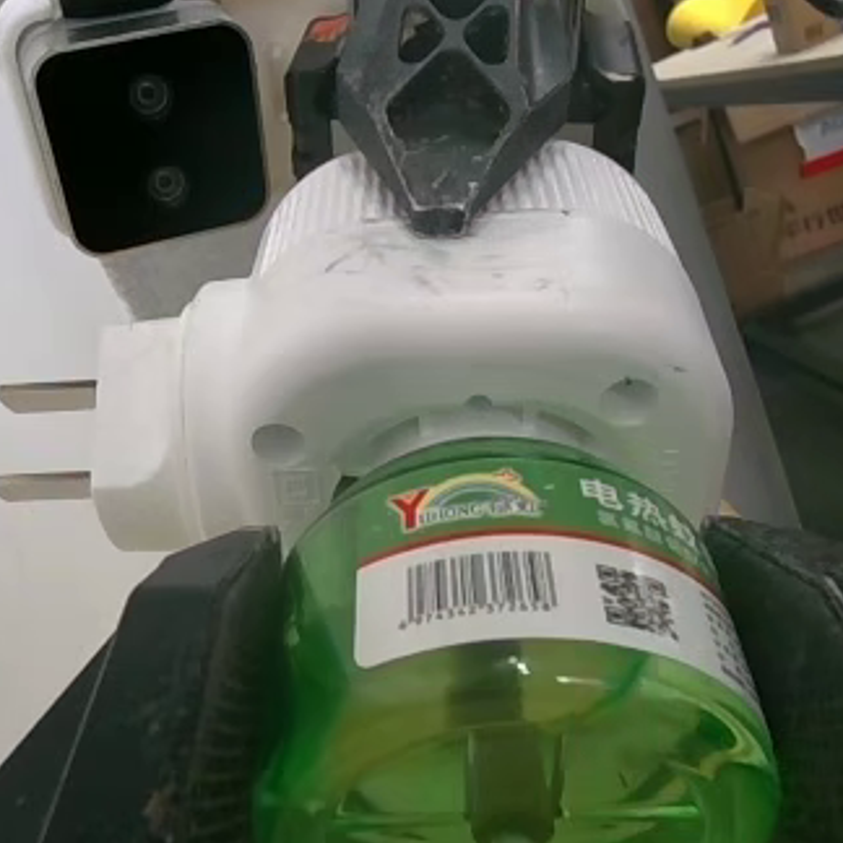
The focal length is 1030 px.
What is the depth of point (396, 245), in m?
0.11
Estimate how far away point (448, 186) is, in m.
0.11
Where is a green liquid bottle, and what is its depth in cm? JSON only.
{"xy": [521, 766], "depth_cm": 7.3}
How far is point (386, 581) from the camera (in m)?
0.08
